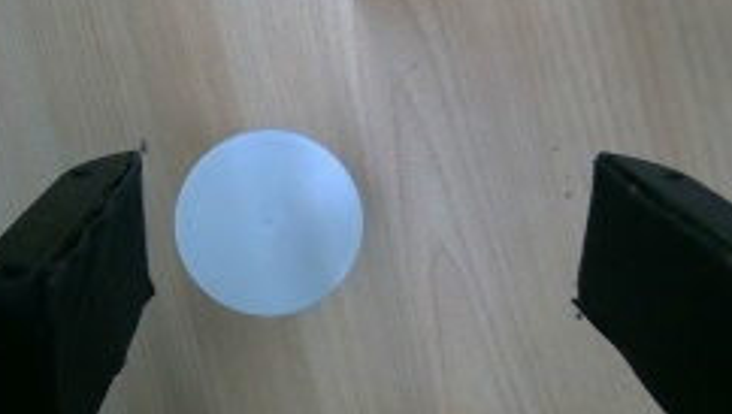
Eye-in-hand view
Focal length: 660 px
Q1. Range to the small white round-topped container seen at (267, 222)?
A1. about 13.8 cm

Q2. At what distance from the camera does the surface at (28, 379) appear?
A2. about 6.7 cm

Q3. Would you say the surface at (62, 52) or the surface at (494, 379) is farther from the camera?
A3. the surface at (494, 379)

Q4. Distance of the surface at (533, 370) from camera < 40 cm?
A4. yes

